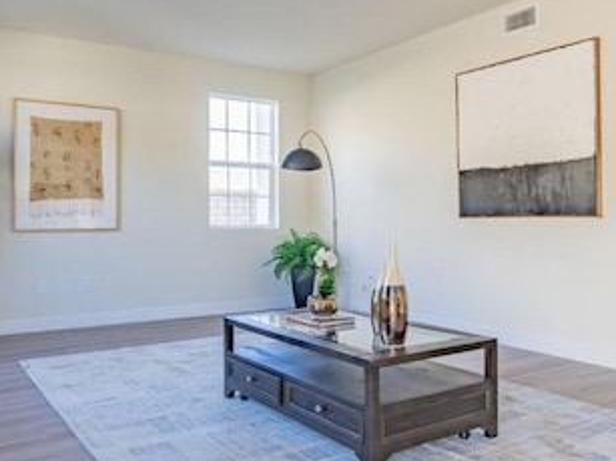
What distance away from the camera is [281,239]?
7091 mm

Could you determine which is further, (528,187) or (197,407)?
(528,187)

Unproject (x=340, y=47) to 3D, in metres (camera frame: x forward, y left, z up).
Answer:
(6.11, -0.32, 1.81)

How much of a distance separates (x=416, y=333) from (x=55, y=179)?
160 inches

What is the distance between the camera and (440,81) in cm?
555

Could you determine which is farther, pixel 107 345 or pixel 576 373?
pixel 107 345

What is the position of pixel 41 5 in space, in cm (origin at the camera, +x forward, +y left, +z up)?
(487, 211, 178)

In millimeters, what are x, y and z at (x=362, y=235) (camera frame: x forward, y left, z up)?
(6564, -576, -57)

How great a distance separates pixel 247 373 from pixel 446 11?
3436 millimetres

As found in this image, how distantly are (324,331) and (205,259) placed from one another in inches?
146

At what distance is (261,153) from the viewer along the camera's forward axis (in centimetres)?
707

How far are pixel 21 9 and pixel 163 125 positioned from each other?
1.75 meters

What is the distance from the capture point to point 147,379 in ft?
12.7

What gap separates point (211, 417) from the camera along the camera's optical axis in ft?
10.3

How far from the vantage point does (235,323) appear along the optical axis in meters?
3.43

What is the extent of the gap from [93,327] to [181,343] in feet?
4.27

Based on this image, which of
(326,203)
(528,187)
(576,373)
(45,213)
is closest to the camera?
(576,373)

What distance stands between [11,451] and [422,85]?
4519 mm

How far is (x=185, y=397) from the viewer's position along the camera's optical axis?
348 centimetres

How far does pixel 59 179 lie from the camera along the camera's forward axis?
5.75m

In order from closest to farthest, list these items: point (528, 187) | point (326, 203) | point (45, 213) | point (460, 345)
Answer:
1. point (460, 345)
2. point (528, 187)
3. point (45, 213)
4. point (326, 203)

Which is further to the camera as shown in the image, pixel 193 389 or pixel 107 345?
pixel 107 345

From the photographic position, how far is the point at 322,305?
3354 millimetres
